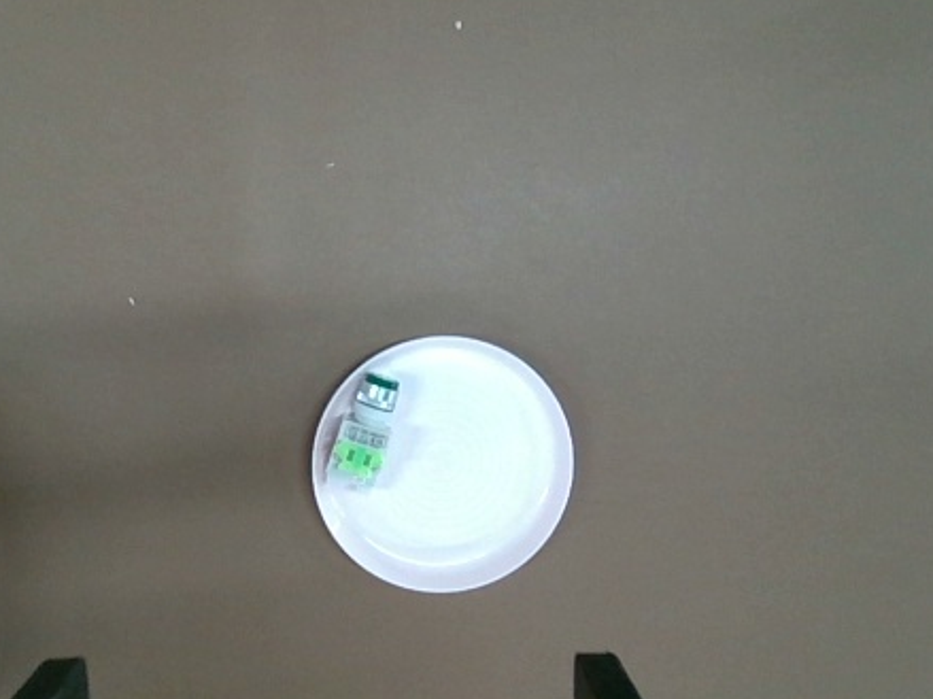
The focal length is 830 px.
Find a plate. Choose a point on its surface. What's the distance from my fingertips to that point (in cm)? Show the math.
Where the fingertips would meet: pixel (333, 670), depth ≈ 16.4 cm
Plate: pixel (470, 496), depth ≈ 60.0 cm
Ahead = object depth - fingertip depth = 60.0 - 16.4 = 43.6 cm
Right of the fingertips ≈ 7.2 cm
Down from the fingertips ≈ 3.1 cm
Total distance = √(ahead² + right² + down²) = √(43.6² + 7.2² + 3.1²) = 44.3 cm
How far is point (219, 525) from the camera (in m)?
0.60
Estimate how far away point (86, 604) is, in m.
0.60
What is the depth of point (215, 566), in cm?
60.0
